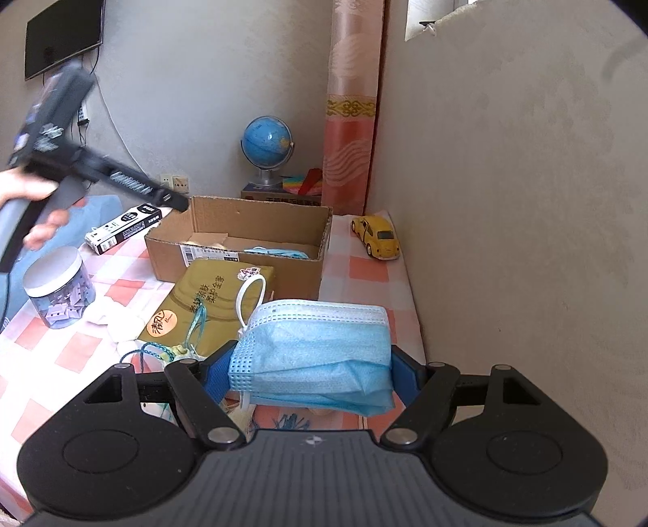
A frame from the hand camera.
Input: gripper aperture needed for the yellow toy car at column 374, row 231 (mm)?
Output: 51mm.
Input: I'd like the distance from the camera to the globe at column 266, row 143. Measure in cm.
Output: 105.9cm.
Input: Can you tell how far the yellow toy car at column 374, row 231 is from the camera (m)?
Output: 0.446m.
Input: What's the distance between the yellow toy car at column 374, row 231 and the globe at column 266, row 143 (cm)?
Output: 79.9cm.
